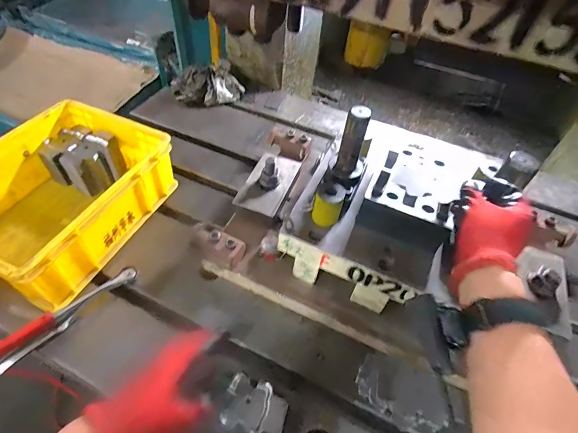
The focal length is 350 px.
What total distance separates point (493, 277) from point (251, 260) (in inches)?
14.51

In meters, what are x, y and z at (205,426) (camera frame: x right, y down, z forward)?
(-0.109, 0.273, 0.463)

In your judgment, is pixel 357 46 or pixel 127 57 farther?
pixel 127 57

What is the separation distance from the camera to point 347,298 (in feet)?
1.868

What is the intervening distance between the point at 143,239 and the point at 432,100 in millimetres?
1621

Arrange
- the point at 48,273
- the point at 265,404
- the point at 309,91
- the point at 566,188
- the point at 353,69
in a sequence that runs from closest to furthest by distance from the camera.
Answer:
the point at 265,404, the point at 48,273, the point at 566,188, the point at 309,91, the point at 353,69

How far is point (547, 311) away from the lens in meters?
0.547

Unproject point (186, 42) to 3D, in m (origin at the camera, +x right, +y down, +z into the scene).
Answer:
(-0.490, -0.832, 1.636)

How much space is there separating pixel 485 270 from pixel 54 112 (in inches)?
31.11

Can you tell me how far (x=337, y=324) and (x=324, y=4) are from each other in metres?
0.443

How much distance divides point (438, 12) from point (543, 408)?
295 millimetres

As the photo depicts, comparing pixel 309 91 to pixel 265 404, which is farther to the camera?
pixel 309 91

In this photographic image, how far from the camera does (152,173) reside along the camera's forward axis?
2.094 feet

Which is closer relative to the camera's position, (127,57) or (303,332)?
(303,332)

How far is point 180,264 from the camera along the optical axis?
2.033 feet

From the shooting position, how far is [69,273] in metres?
0.571

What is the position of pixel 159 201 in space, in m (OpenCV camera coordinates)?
(-0.263, -0.031, 0.703)

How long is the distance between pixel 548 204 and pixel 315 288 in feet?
2.044

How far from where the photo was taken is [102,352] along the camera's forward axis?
0.561 m

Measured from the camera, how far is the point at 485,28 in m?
0.250

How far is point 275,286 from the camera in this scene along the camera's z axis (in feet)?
1.913

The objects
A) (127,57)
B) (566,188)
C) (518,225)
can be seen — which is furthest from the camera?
(127,57)

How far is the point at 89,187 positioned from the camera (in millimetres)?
685
